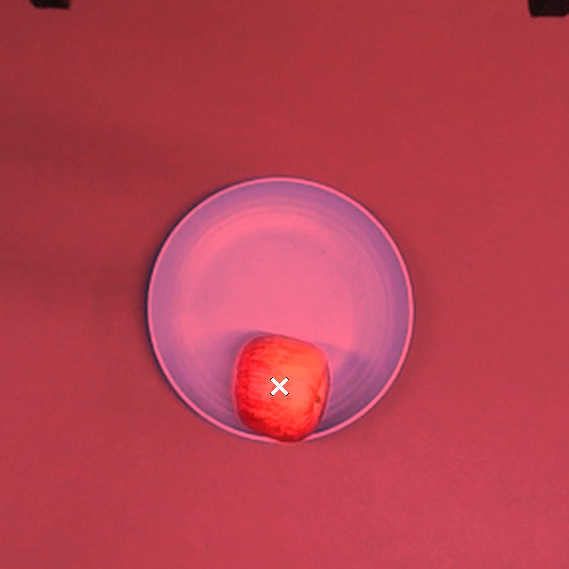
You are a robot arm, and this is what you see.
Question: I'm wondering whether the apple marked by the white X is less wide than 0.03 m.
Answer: nope

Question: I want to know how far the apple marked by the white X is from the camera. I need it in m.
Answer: It's about 0.532 m away.

